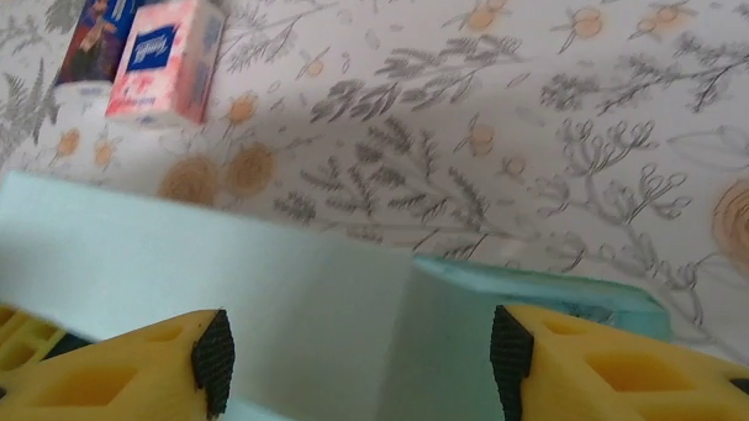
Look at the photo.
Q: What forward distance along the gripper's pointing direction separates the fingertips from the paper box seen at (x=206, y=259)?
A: ~2.7 cm
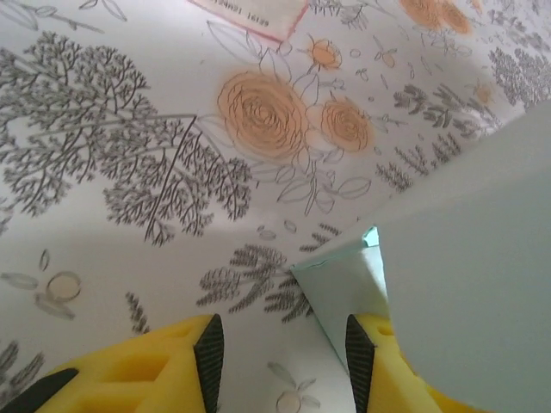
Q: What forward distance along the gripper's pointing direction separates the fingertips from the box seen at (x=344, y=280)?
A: ~0.5 cm
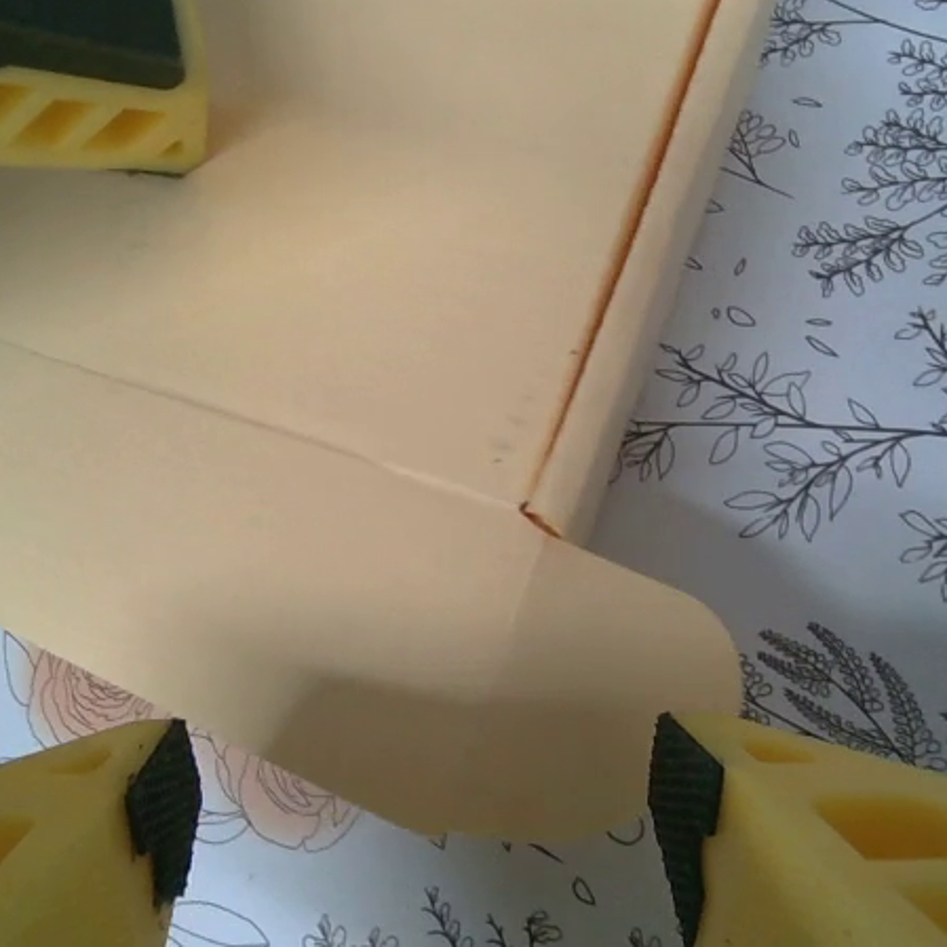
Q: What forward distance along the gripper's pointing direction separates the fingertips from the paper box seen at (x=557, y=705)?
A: ~1.1 cm
